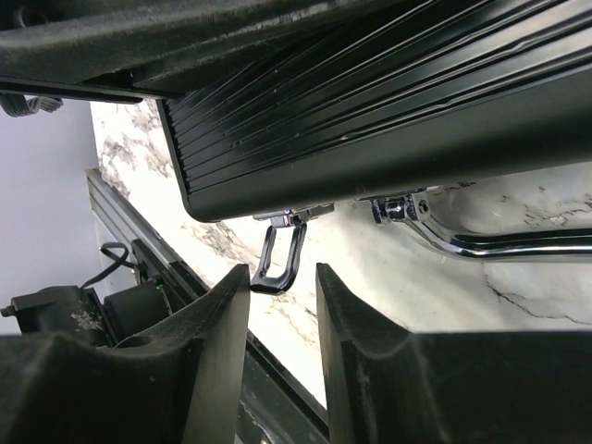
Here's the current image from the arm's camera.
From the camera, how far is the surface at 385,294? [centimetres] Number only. 18.0
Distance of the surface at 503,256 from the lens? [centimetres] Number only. 12.5
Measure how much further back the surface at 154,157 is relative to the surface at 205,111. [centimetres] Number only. 21.5
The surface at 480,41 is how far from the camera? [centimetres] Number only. 6.4
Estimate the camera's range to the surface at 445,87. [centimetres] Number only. 7.1
